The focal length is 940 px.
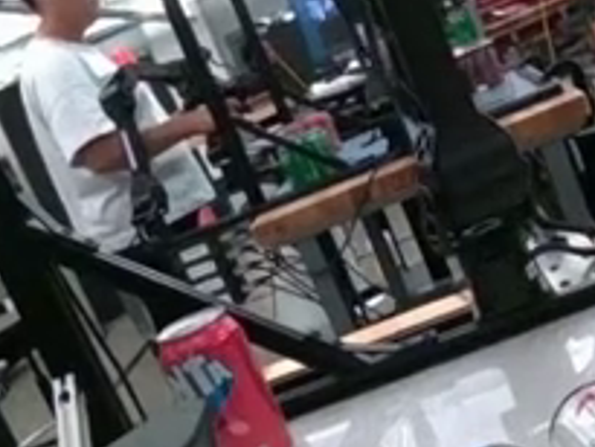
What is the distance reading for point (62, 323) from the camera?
0.828 m

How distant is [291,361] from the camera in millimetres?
837

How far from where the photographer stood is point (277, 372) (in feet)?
2.744

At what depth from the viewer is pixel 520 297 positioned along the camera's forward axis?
0.761 m

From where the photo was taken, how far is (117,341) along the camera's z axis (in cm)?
84.4

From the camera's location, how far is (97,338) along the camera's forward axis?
2.746ft

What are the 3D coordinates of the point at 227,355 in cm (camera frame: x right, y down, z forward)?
(-4.9, 9.5, 67.3)

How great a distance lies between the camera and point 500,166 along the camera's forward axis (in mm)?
728

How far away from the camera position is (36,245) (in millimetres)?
820

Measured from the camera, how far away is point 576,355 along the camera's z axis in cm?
65.6

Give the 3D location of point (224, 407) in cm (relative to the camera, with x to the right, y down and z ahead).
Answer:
(-5.2, 13.4, 67.6)

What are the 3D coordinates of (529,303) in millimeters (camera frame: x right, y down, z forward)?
(191, 66, 759)
